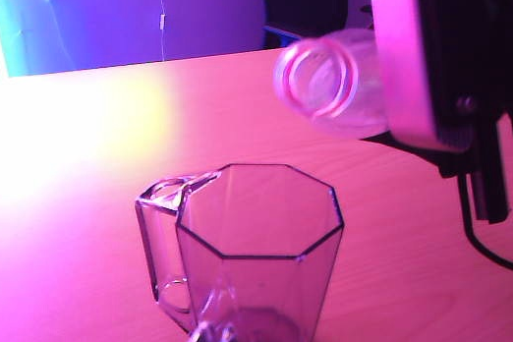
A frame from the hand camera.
How about the bottle located at (326, 79), does it exceed 2.4 cm across?
1) Yes
2) No
1
The bottle located at (326, 79) is how far from the camera?
1) 84 cm
2) 20 cm
3) 10 cm
4) 41 cm
2
